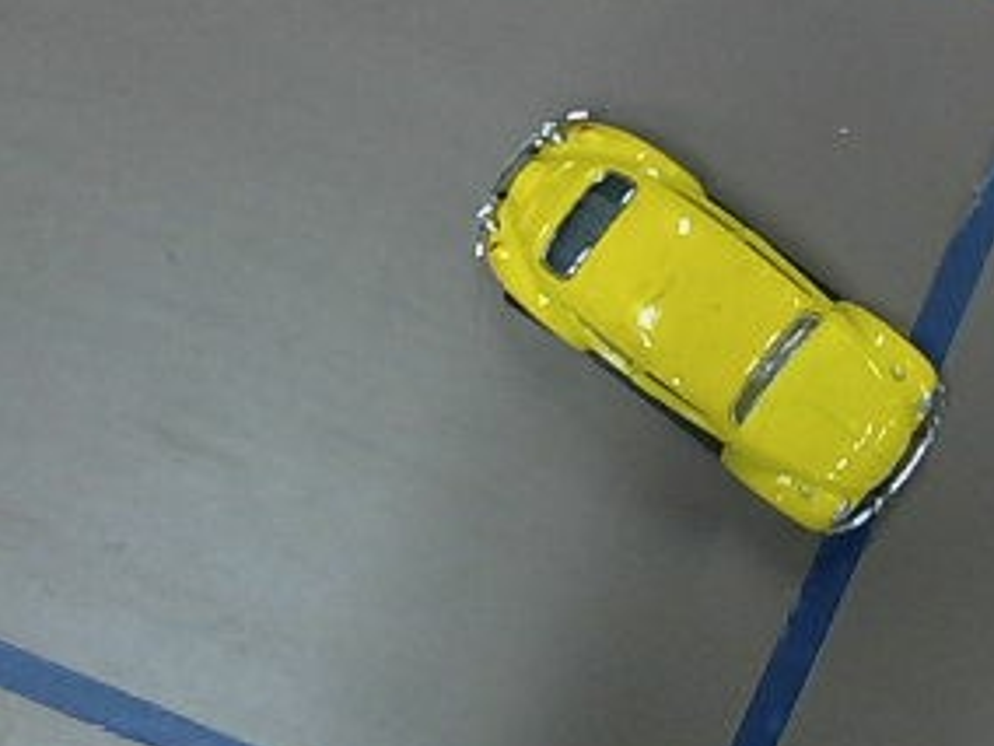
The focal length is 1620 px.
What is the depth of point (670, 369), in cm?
34.4
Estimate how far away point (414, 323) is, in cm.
36.3
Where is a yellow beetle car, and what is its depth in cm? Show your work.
Location: (607, 246)
Opposite edges: (509, 170), (908, 473)
Size in the image = √((908 − 509)² + (473 − 170)²) = 501 px
Actual size ≈ 11.0 cm
Distance from the camera = focal length × actual size / size in the image = 1620 × 11.0 / 501 = 35.6 cm
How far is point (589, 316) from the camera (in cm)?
34.4
